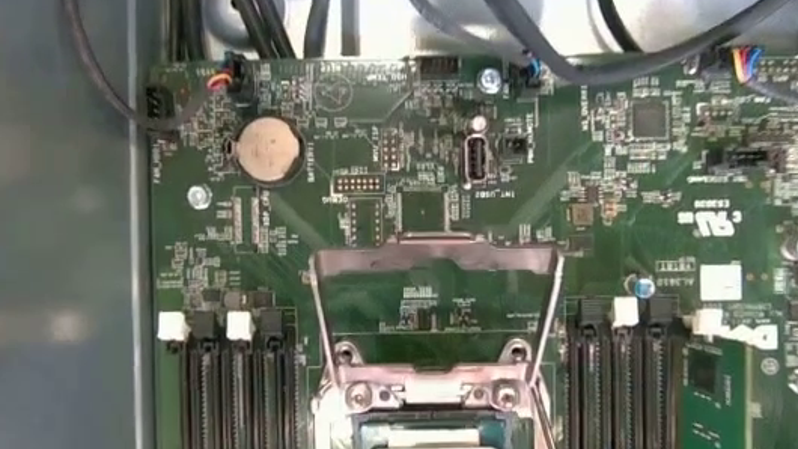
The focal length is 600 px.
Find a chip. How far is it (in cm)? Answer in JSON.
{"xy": [648, 113], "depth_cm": 19.2}
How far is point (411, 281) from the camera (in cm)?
19.3
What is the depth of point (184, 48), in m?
0.21
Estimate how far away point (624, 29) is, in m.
0.19
